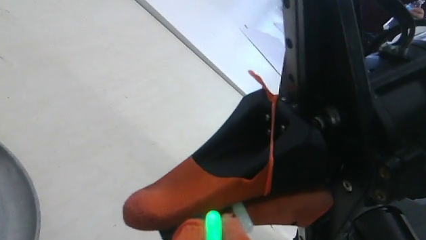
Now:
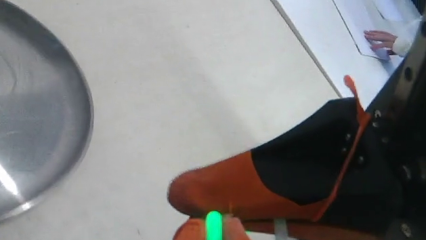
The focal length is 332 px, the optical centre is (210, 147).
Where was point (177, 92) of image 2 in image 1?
[126, 162]
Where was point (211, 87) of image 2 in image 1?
[160, 149]
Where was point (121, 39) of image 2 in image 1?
[59, 123]
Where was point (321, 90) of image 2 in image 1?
hidden
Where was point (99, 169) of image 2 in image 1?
out of view
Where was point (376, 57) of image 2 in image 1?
hidden
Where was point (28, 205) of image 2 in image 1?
out of view
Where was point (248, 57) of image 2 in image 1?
[190, 113]
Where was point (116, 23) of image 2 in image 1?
[51, 109]
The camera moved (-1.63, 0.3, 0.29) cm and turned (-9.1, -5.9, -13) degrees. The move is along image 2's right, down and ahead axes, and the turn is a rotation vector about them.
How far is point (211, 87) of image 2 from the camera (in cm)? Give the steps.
Same point in image 1: (160, 149)
Lens distortion: small
With the camera's turn undone = (160, 149) rotated by (9.1, 5.9, 13) degrees = (201, 89)
Parallax in x = 201 − 211 = -10 px
Pixels from centre = 201 − 210 = -9 px
Depth = (focal length × move right − pixels from centre × move ahead) / parallax = (332 × (-1.63) − (-9) × 0.29) / (-10) = (-541.16 − (-2.61)) / (-10) = -538.55 / (-10) = 53.9 cm
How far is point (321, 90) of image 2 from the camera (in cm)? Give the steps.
Same point in image 1: hidden, so can't triangulate
Estimated depth ≈ 80.3 cm
